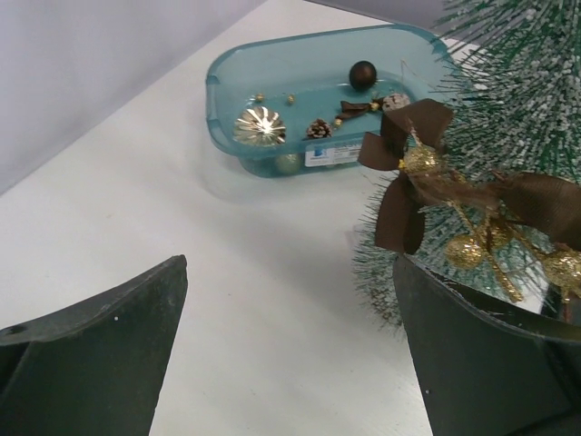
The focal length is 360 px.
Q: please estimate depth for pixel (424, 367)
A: 0.116 m.
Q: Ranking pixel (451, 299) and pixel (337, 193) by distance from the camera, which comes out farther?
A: Pixel (337, 193).
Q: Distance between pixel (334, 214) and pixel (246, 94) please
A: 0.273 m.
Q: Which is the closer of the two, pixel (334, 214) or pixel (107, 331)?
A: Pixel (107, 331).
